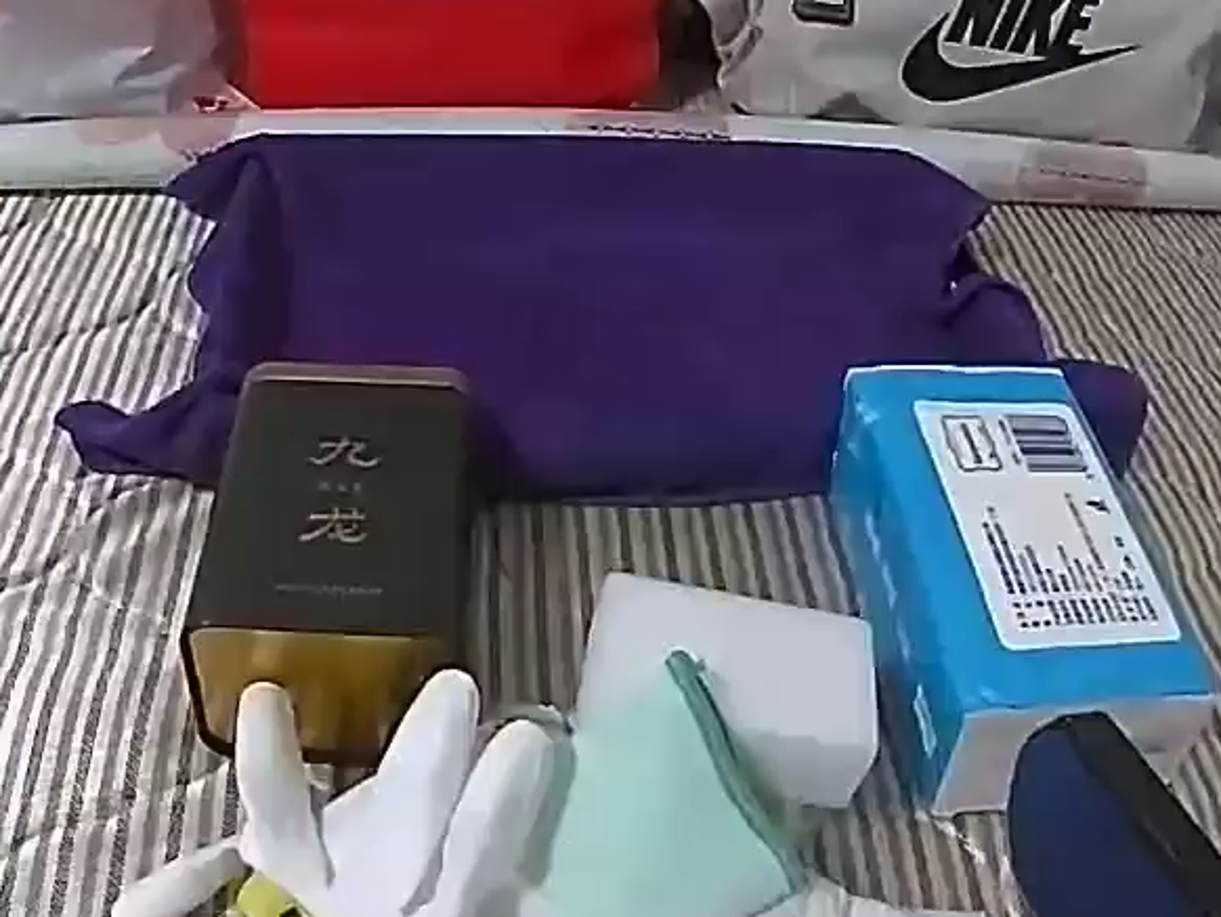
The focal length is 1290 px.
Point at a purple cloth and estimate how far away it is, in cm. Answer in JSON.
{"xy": [603, 303], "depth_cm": 57.3}
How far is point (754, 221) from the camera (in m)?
0.62
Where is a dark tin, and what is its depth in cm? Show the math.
Location: (330, 552)
Endpoints: (198, 556), (470, 584)
Span in pixels = sqrt((470 - 198)**2 + (584 - 556)**2) = 273 px
Actual span ~ 8.0 cm
Distance = focal length * actual span / span in pixels = 1290 * 8.0 / 273 = 37.8 cm
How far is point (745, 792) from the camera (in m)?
0.31
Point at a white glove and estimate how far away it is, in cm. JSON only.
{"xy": [433, 911], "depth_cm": 29.8}
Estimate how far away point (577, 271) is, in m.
0.59
